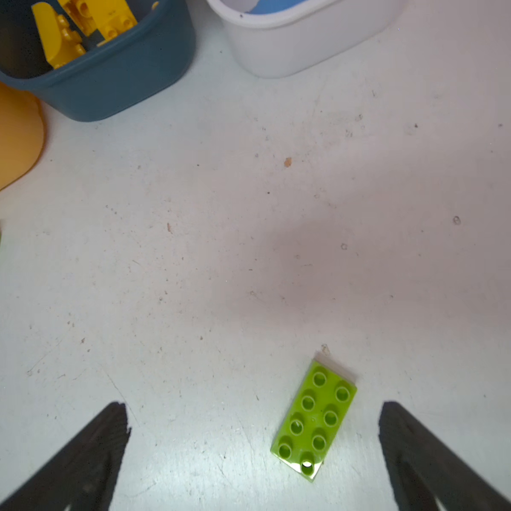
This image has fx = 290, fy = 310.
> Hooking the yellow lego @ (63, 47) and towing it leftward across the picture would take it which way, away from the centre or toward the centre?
away from the centre
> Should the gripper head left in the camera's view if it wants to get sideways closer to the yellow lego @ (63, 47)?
yes
